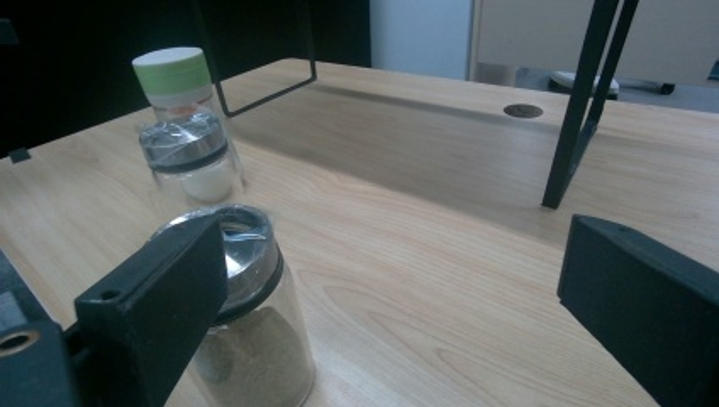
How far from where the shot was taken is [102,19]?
1.011 meters

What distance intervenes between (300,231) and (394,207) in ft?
0.340

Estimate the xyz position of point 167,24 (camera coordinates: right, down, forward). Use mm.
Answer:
(-596, -558, 1138)

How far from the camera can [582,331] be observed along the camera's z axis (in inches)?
10.23

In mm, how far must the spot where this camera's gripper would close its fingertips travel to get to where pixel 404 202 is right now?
301

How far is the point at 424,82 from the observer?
0.765m

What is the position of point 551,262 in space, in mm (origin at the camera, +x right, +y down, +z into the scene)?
(167, 50, 318)

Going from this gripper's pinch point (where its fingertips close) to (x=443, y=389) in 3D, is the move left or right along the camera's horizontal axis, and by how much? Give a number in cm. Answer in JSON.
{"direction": "right", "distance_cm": 4.5}

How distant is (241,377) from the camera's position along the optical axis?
0.191m

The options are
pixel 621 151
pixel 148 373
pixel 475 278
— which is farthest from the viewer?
pixel 621 151

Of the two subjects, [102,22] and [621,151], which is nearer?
[621,151]

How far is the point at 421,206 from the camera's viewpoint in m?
0.402

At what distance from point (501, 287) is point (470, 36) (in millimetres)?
1783

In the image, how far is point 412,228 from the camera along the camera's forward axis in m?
0.372

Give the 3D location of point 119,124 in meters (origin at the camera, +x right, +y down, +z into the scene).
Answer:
(-0.453, -0.151, 0.694)

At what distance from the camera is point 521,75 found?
230.3 centimetres

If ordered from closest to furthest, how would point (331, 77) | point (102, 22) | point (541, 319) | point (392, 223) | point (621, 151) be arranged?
point (541, 319)
point (392, 223)
point (621, 151)
point (331, 77)
point (102, 22)

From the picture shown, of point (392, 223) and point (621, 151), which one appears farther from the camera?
point (621, 151)

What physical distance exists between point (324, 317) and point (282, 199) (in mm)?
185

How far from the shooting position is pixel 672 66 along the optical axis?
4.358ft

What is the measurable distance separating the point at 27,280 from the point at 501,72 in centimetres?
224.4

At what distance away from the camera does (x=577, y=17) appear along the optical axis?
1.453 metres

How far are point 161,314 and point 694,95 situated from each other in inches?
89.97

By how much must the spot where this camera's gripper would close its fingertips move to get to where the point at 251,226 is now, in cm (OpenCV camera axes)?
(-6.1, 0.4, 6.7)

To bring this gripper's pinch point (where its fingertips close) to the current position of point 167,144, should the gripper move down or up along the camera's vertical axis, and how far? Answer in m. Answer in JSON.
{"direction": "up", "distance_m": 0.049}

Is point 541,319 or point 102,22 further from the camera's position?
point 102,22

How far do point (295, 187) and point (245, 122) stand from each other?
0.263m
